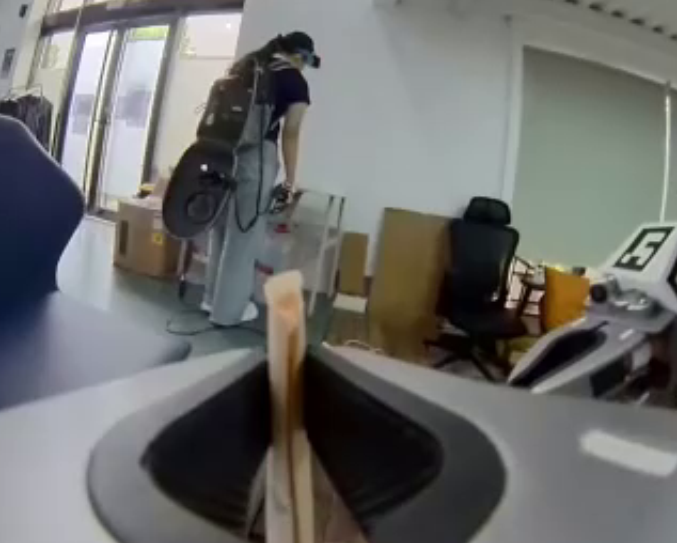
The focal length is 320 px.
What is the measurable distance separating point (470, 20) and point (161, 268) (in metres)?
3.011

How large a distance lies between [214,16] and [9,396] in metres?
3.493

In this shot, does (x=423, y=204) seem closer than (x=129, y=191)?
Yes

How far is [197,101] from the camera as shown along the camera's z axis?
8.474 ft

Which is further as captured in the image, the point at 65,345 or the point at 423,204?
the point at 423,204

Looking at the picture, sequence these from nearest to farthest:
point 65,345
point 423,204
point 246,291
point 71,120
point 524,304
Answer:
point 65,345 → point 246,291 → point 524,304 → point 423,204 → point 71,120

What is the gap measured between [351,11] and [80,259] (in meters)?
2.938

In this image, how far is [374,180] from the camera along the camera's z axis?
241.1 cm

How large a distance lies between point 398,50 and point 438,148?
847 mm

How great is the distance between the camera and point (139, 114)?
2.677m

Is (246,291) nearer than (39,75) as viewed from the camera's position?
Yes

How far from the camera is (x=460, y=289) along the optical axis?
7.689 feet

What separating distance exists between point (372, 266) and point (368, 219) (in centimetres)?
36.6

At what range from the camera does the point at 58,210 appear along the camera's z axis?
0.533 m

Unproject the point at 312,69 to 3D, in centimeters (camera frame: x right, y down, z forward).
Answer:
(-16.2, -159.6, 222.8)

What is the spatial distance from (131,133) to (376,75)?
258.7cm

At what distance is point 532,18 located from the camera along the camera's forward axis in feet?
6.474

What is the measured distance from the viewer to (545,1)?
6.131 feet

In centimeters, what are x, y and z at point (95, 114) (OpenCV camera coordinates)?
(-272.3, -167.2, 266.6)

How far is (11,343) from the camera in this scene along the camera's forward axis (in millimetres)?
379

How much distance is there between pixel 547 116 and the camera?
2273 mm

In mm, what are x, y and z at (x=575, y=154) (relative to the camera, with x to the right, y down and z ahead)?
(2013, -851, 2336)

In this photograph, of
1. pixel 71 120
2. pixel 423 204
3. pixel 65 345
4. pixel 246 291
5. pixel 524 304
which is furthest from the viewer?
pixel 71 120
